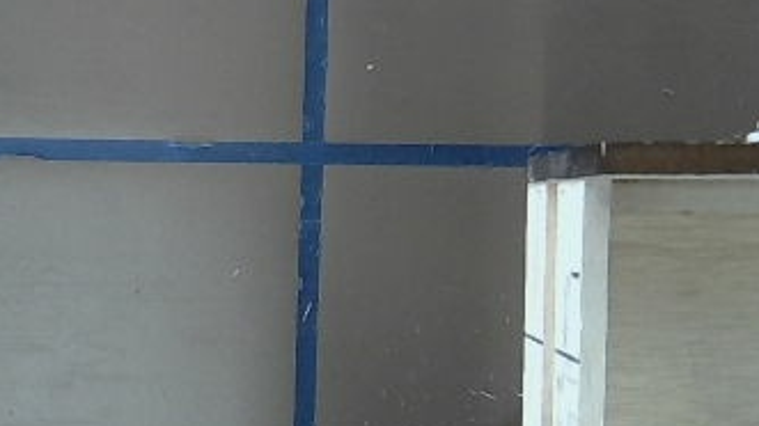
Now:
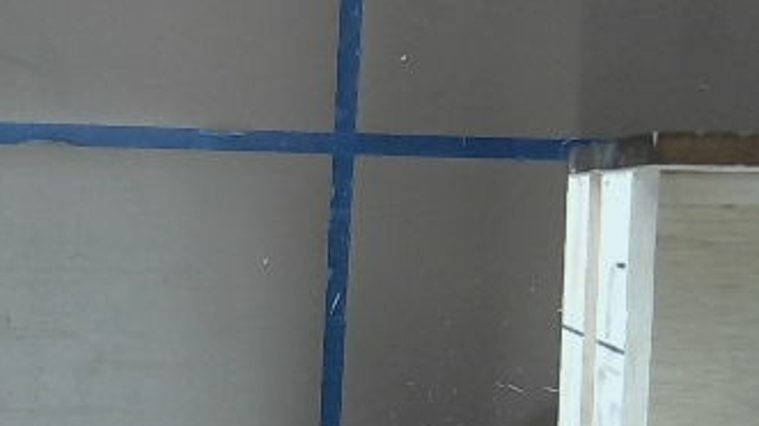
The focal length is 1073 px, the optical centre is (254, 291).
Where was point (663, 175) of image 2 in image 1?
[615, 184]
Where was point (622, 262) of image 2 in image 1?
[576, 271]
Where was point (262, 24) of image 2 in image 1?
[228, 36]
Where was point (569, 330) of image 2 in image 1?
[531, 339]
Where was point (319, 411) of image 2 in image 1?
[293, 420]
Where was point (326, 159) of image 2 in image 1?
[295, 169]
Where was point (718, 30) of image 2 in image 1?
[682, 36]
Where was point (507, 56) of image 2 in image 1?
[472, 64]
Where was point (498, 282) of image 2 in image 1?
[468, 290]
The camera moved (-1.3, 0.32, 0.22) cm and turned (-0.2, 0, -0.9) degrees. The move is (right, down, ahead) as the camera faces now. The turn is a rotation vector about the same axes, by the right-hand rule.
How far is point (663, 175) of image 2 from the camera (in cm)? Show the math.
Same point in image 1: (615, 184)
Lens distortion: small
Corrected for the turn = (615, 184) rotated by (0.2, 0, 0.9) degrees = (617, 186)
Parallax in x = 617 - 663 = -46 px
Pixels from centre = 617 - 254 = 363 px
Depth = (focal length * move right - pixels from centre * move ahead) / parallax = (1073 * (-1.3) - 363 * 0.22) / (-46) = (-1394.9 - 79.86) / (-46) = -1474.76 / (-46) = 32.1 cm
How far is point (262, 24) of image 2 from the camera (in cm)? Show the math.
Same point in image 1: (228, 36)
Lens distortion: small
Corrected for the turn = (228, 36) rotated by (0.2, 0, 0.9) degrees = (232, 32)
Parallax in x = 232 - 262 = -30 px
Pixels from centre = 232 - 254 = -22 px
Depth = (focal length * move right - pixels from centre * move ahead) / parallax = (1073 * (-1.3) - (-22) * 0.22) / (-30) = (-1394.9 - (-4.84)) / (-30) = -1390.06 / (-30) = 46.3 cm
